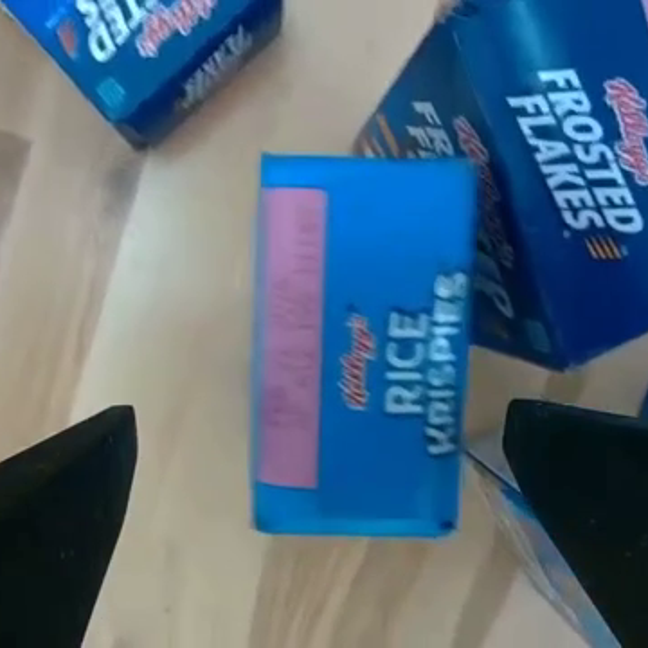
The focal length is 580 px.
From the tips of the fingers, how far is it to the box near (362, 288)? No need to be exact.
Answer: ~3 centimetres
